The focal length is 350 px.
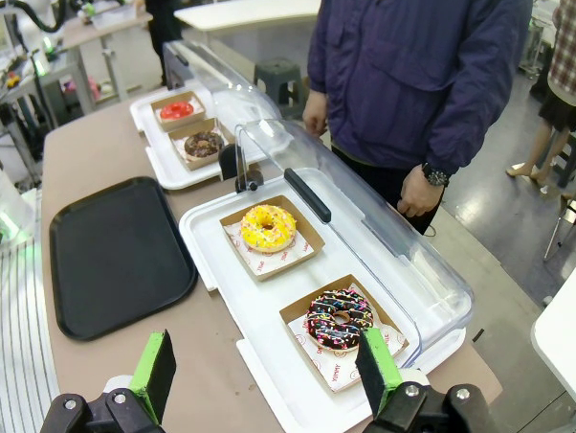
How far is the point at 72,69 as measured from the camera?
1.570 metres

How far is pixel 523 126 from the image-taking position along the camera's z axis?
2620 millimetres

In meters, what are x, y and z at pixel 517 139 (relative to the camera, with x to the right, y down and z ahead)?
(1.953, -0.673, 2.468)

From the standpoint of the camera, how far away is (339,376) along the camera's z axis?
0.430 m

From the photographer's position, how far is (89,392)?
1.334ft

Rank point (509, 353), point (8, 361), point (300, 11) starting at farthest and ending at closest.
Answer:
point (300, 11) → point (509, 353) → point (8, 361)

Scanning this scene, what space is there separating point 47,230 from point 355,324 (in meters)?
0.653

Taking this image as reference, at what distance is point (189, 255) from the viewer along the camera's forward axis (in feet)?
1.917

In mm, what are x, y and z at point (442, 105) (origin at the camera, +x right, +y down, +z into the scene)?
(290, -210, 589)

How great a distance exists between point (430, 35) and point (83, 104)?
204.7 cm

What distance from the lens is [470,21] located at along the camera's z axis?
45.9cm

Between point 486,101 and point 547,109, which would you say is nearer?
point 486,101

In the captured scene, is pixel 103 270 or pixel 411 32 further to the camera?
pixel 103 270

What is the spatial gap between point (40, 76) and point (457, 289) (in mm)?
2097

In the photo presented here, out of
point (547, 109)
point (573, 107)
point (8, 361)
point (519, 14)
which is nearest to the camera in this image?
point (519, 14)

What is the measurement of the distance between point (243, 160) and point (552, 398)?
1.581 meters

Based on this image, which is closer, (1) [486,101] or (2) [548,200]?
(1) [486,101]

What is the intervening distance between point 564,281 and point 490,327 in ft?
2.192

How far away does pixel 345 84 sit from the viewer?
70.3cm

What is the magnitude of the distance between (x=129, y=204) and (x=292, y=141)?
1.231 feet

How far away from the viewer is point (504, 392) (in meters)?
1.108

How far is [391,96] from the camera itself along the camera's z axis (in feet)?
2.032

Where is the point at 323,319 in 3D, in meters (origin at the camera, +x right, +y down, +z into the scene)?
(0.049, 0.140, 0.456)
